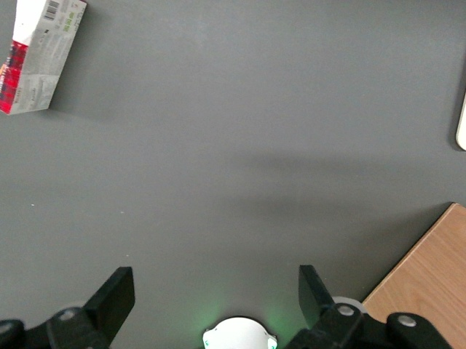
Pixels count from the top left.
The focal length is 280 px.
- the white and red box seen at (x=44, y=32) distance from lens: 17 inches
